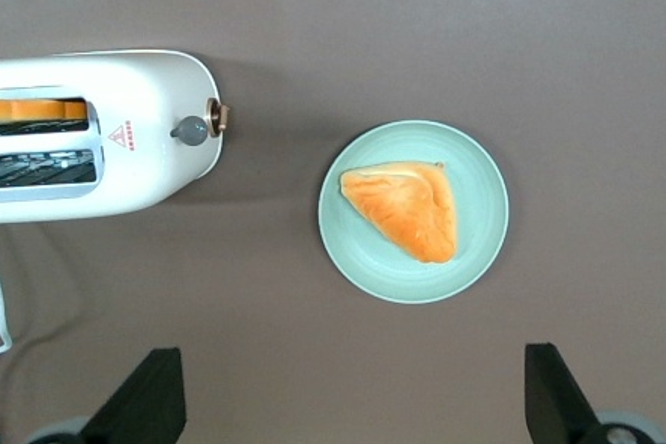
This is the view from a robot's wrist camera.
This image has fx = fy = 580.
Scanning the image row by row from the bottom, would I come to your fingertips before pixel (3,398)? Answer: no
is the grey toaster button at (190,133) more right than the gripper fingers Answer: no
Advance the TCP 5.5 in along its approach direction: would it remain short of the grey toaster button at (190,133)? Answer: yes
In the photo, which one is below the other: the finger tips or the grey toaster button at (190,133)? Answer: the finger tips
